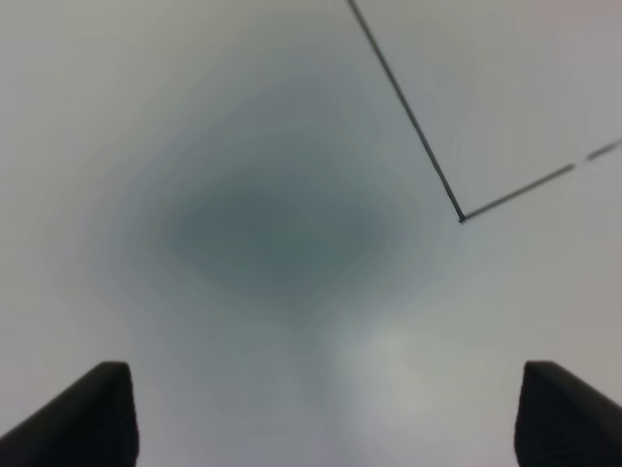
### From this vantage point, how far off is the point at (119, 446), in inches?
about 4.4 inches

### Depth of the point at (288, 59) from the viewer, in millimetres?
about 329 millimetres

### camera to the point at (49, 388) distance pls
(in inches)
about 13.0 inches

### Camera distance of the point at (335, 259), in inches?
about 13.0 inches

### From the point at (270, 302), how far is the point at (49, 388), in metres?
about 0.132 metres

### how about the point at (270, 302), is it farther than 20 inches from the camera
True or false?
false

